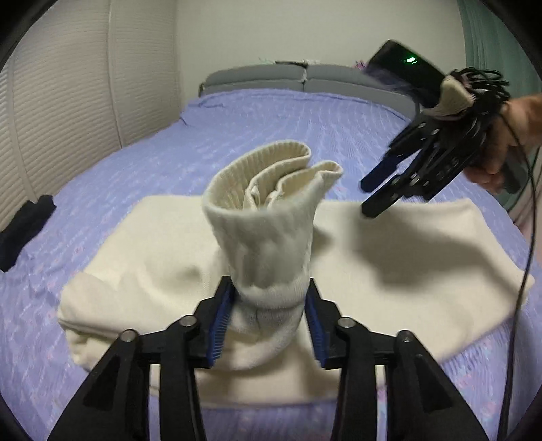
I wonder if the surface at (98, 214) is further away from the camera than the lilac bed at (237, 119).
No
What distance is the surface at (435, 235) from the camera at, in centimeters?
Roughly 23.5 centimeters
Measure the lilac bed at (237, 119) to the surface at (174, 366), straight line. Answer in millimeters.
Roughly 1000 millimeters
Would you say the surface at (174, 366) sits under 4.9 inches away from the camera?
Yes
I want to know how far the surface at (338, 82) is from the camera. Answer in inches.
Roughly 47.4 inches
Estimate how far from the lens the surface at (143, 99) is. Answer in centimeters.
Roughly 136.5 centimeters
